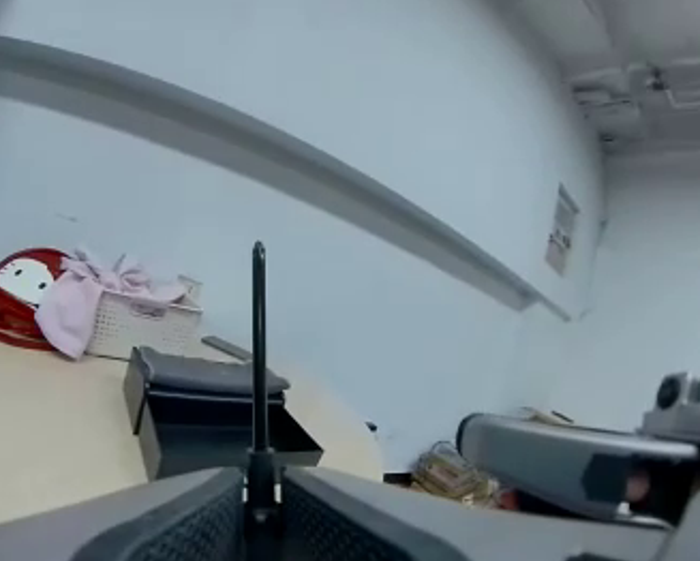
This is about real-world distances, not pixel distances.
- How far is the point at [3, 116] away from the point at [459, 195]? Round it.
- That's roughly 183 centimetres.
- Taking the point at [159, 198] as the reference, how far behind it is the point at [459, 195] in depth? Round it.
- Close to 57 centimetres.
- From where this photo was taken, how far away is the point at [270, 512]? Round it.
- Somewhere near 9 centimetres.
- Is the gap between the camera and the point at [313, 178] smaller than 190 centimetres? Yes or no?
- yes
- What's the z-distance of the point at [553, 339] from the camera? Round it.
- That's 249 centimetres.
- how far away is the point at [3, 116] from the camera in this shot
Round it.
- The camera is 60 centimetres from the point at [3, 116].
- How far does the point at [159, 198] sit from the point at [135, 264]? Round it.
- Roughly 46 centimetres.
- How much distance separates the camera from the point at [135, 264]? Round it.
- It's about 59 centimetres away.
